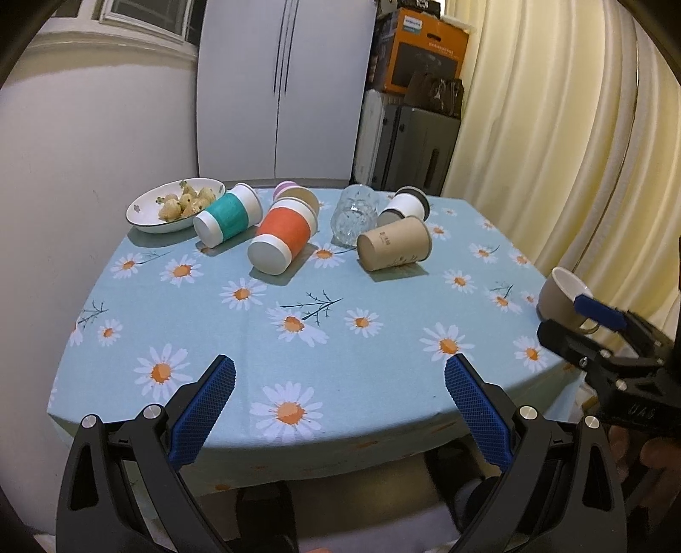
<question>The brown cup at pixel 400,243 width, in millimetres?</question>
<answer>58 millimetres</answer>
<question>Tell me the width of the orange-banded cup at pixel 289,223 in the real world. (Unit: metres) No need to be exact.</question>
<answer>0.06 metres</answer>
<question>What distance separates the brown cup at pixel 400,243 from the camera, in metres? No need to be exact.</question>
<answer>0.34 metres</answer>
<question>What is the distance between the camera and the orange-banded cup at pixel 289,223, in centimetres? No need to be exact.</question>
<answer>32 centimetres</answer>
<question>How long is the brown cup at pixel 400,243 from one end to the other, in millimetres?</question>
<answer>104 millimetres</answer>
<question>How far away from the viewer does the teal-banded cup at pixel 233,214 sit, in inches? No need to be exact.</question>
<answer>14 inches</answer>
